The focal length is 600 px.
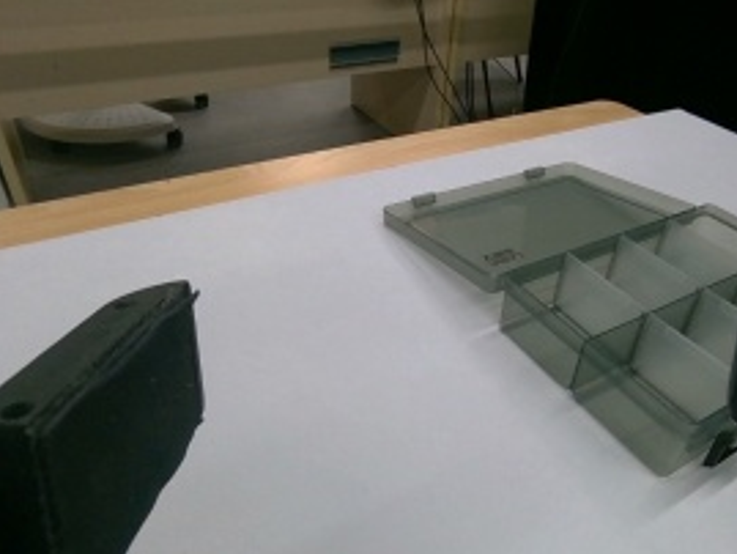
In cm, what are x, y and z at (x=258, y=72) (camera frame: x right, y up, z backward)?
(-26.5, 49.8, -146.3)

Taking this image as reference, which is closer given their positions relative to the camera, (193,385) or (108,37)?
(193,385)

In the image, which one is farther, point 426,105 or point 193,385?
point 426,105

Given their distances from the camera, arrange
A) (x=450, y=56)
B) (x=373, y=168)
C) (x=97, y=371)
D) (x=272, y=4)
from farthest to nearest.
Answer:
(x=450, y=56) → (x=272, y=4) → (x=373, y=168) → (x=97, y=371)

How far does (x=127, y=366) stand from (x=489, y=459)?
0.243m

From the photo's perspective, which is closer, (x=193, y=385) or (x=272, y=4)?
(x=193, y=385)

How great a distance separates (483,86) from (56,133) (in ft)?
4.378

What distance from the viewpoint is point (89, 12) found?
1.219 m

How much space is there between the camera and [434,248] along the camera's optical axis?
40.9 cm

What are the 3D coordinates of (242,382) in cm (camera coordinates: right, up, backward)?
(-6.6, -5.6, -32.0)

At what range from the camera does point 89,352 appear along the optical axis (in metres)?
0.071

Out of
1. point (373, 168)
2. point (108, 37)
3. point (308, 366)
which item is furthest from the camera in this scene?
point (108, 37)

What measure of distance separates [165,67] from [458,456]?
1.302 m

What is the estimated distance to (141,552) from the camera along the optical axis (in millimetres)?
244

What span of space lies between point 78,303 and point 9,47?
108.1 cm

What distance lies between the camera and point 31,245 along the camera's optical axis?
0.418 m

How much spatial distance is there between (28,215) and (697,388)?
0.490 metres

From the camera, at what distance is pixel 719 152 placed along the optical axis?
0.586 metres

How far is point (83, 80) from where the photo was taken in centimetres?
129.0

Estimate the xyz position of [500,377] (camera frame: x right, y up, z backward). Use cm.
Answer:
(7.4, -5.6, -32.9)

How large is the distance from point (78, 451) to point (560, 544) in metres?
0.238

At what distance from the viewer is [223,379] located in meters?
0.322

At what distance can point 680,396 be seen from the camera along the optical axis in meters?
0.308
